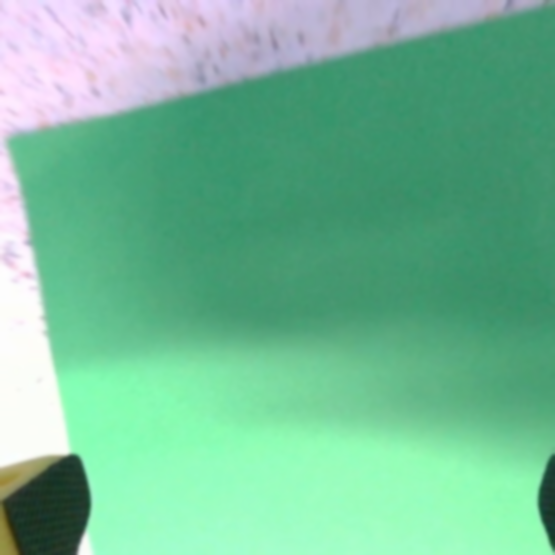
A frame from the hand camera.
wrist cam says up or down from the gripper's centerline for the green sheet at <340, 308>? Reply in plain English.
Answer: In the wrist camera image, pointing straight at the green sheet at <340, 308> requires the gripper to move up.
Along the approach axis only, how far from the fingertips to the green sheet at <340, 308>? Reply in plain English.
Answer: In the gripper's forward direction, the gap from the tips to the green sheet at <340, 308> measures 47 mm.
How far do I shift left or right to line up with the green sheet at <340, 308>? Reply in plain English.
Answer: I need to move sideways to line up with the green sheet at <340, 308>, and the move is 8 mm to the right.
